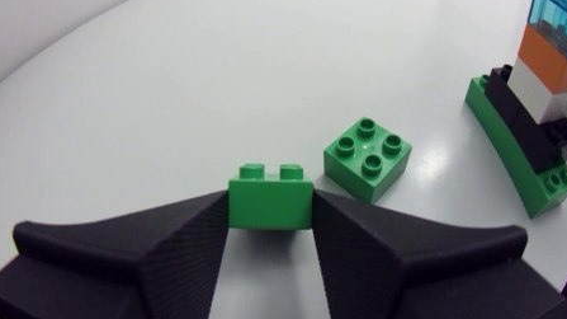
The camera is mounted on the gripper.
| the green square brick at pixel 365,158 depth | 12.5 centimetres |
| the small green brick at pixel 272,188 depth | 10.7 centimetres |
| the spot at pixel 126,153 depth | 17.8 centimetres |
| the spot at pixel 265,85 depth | 20.2 centimetres |
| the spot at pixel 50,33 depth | 39.0 centimetres |
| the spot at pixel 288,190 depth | 10.7 centimetres |
